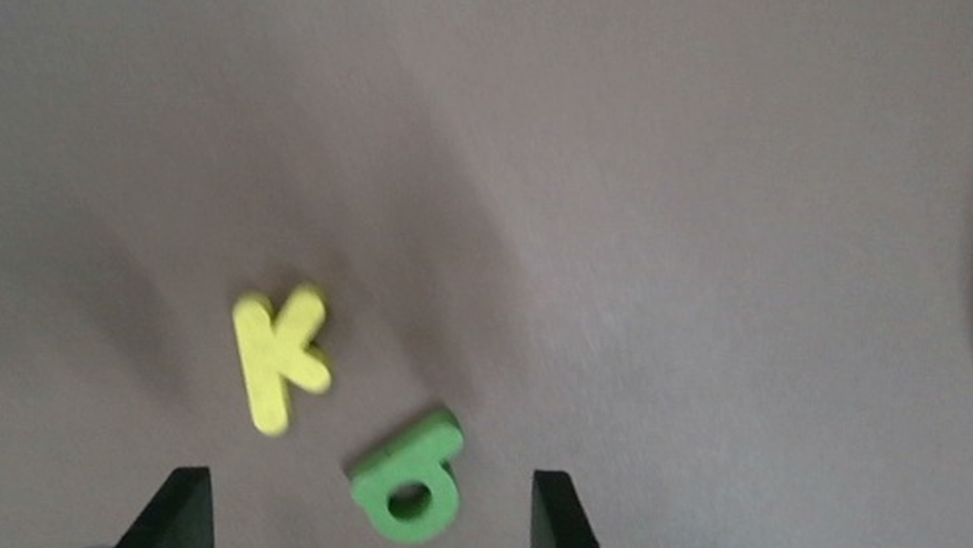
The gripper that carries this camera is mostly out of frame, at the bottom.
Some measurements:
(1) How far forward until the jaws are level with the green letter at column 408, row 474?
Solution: 1.1 in.
